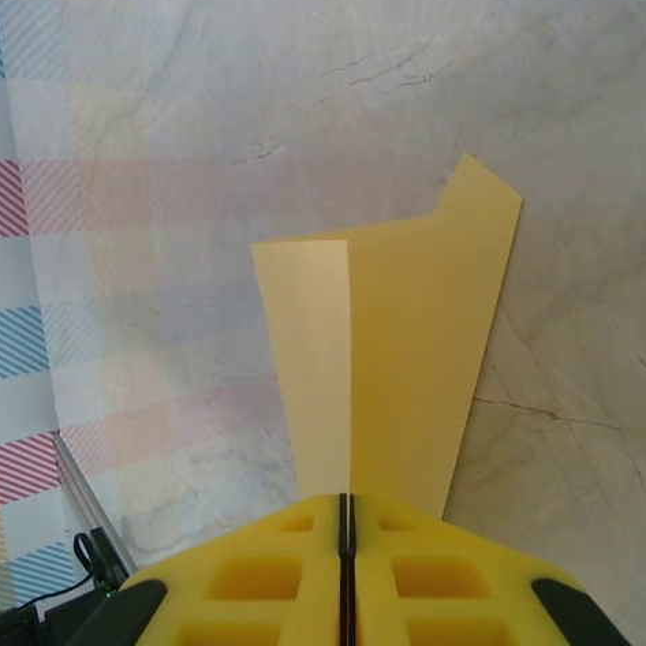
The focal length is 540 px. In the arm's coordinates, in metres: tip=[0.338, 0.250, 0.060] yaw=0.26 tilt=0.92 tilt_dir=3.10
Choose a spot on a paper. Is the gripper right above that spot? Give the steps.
Paper: at (380, 310)
Spot straight below the gripper: (513, 443)
Offset right in the image ~ -0.024 m
Offset up in the image ~ 0.030 m
Image right, in the arm's axes = (cos(yaw), sin(yaw)) = (cos(0.26), sin(0.26)) = (0.966, 0.257)
Image up, in the arm's axes = (-sin(yaw), cos(yaw)) = (-0.257, 0.966)
Move = offset right * image right + offset up * image up = -0.024 * (0.966, 0.257) + 0.030 * (-0.257, 0.966) = (-0.031, 0.023) m
New position = tip + move = (0.338, 0.250) + (-0.031, 0.023) = (0.307, 0.273) m
Length of the move = sqrt((-0.031)**2 + 0.023**2) = 0.039 m
Lined up (within 0.02 m)? 0.039 >= 0.02, so no
